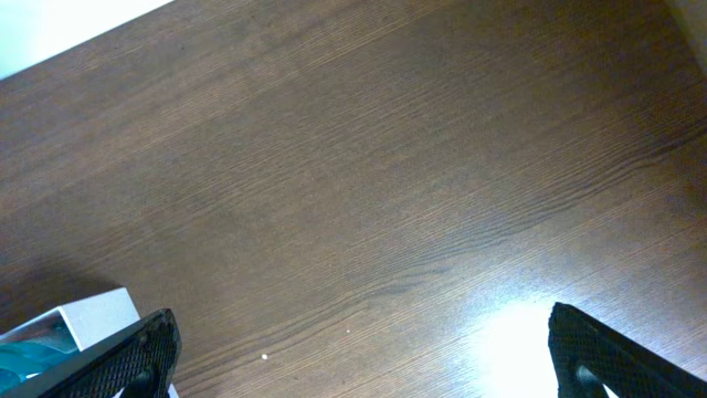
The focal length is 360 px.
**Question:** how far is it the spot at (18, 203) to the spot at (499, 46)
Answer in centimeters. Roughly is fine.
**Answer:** 58 cm

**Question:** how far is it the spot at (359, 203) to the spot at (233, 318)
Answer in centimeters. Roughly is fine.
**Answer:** 19 cm

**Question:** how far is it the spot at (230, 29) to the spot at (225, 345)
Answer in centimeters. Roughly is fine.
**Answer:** 36 cm

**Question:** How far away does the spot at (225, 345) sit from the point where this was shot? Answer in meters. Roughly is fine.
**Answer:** 0.40 m

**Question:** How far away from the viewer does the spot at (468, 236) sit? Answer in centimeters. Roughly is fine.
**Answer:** 41 cm

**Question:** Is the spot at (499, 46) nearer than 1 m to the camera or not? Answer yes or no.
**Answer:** yes

